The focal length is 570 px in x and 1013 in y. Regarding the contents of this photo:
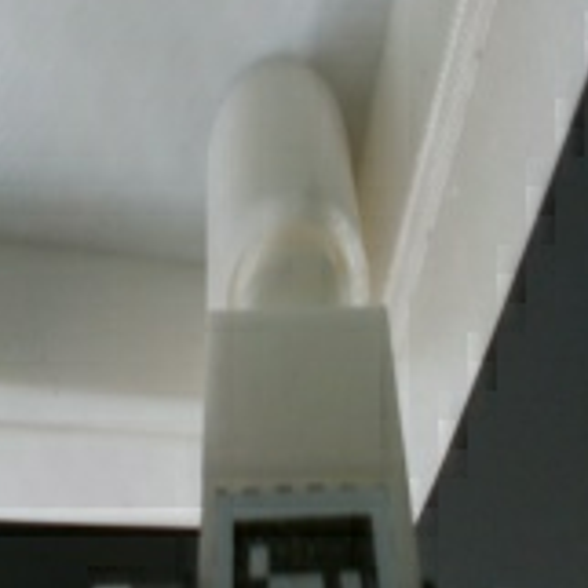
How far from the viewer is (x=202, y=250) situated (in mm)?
141

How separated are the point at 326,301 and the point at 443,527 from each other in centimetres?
12.2

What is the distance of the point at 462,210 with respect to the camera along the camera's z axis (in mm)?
112

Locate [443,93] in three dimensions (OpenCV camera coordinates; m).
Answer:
(0.025, -0.019, 0.100)

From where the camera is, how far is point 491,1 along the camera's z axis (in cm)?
9.5

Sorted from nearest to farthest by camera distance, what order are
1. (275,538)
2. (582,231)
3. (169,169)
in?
(275,538)
(169,169)
(582,231)

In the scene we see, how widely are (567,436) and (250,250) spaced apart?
0.448 feet

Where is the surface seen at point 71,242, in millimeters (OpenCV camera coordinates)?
(-53, -7, 136)

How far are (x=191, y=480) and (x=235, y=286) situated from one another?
0.137 ft

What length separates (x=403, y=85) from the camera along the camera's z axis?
11.2 cm

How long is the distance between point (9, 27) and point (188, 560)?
123 millimetres

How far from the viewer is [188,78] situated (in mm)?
122

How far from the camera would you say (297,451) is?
0.08m

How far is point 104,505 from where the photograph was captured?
0.14 meters

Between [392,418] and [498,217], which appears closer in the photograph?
[392,418]

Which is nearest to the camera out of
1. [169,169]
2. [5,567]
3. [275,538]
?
[275,538]

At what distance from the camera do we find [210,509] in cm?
7.3

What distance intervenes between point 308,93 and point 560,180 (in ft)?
0.23

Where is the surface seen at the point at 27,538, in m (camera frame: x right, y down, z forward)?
(-0.088, 0.045, 0.186)

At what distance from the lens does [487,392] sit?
18.1 centimetres

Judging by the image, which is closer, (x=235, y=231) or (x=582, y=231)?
(x=235, y=231)

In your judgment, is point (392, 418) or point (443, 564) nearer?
point (392, 418)
